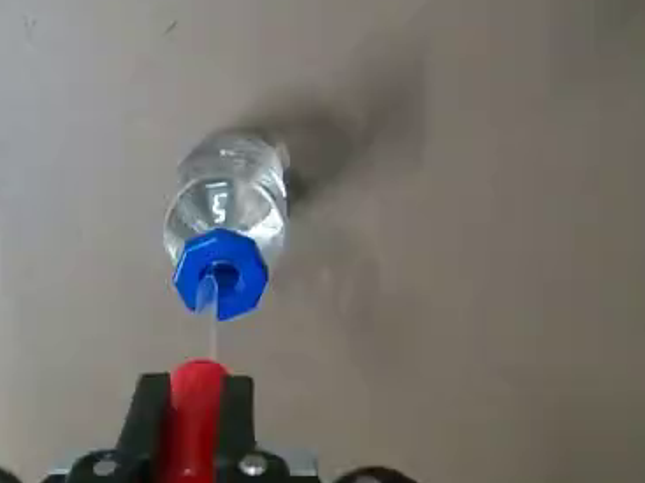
TCP delta to the blue-collared bottle @ 225,206 (centimeters):
0.4 right, 2.4 up and 13.6 forward
the red dropper bulb @ 192,441 fingertip range (centimeters):
2.4
